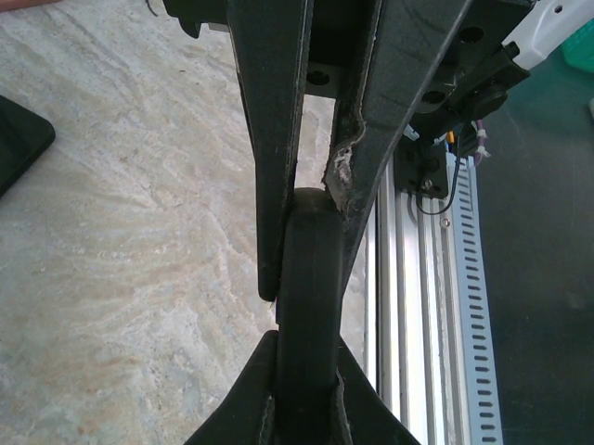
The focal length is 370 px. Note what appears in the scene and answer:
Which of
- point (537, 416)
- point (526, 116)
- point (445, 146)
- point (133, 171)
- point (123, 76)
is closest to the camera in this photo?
point (133, 171)

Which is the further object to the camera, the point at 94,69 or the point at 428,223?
the point at 428,223

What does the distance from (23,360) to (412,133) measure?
0.44 meters

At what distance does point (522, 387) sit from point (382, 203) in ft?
0.82

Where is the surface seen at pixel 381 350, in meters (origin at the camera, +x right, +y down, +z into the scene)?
(0.084, 0.124, 0.354)

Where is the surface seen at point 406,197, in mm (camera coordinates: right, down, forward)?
(130, -32, 425)

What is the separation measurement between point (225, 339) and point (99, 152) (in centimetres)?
20.3

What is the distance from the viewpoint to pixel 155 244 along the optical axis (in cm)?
31.8

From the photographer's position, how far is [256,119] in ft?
0.24

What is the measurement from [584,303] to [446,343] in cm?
22.8

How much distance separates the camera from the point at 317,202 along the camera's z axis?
78mm

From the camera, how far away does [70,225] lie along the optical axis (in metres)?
0.30

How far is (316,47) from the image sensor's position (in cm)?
11.3

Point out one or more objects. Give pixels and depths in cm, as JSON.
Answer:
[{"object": "phone case", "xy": [308, 288], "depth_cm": 7.1}]

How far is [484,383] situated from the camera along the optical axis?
37.9cm

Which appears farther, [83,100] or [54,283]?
[83,100]

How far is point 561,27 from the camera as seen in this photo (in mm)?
296

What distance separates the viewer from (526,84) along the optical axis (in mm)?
574
